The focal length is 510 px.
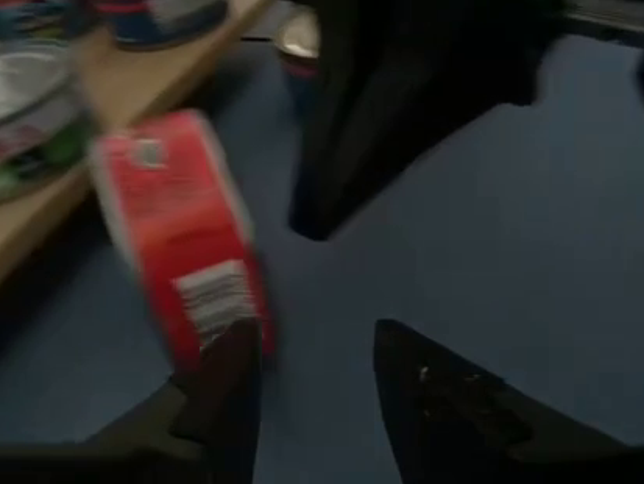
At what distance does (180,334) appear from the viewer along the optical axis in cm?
13.3

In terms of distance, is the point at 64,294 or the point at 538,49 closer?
the point at 538,49

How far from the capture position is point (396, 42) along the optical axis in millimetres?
137

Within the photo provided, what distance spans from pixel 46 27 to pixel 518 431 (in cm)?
34.3

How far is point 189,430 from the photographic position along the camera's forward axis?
0.193 ft

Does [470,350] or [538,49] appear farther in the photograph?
[470,350]

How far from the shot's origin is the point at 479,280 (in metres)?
0.199

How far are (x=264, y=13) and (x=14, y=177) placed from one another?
0.200m

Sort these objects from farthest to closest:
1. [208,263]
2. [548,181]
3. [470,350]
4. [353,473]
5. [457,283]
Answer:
[548,181] > [457,283] > [470,350] > [353,473] > [208,263]

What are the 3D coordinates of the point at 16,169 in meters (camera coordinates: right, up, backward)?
(-0.121, 0.029, -0.190)

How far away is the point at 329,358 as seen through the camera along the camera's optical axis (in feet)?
0.592

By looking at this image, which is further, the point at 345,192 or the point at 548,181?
the point at 548,181

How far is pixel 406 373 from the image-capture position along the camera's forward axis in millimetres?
88

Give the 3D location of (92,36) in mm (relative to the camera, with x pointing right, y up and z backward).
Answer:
(-147, 132, -315)

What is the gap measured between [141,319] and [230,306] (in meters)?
0.085

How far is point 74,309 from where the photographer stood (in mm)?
210

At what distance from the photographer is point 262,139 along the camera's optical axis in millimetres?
287

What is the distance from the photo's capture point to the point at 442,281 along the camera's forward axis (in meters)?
0.200

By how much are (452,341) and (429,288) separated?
2.5 centimetres

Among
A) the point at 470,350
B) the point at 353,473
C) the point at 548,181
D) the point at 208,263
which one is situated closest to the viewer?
the point at 208,263

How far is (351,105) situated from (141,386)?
123mm

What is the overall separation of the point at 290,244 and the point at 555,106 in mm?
161

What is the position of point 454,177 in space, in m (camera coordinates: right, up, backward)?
(0.061, 0.030, -0.244)
